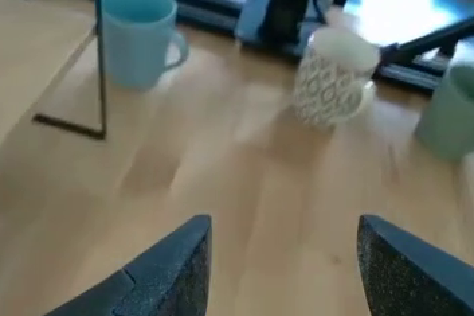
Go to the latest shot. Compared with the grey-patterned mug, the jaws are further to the left in the image.
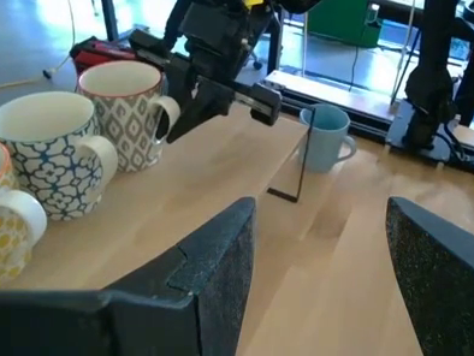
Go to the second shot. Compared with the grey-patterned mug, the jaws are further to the right in the image.
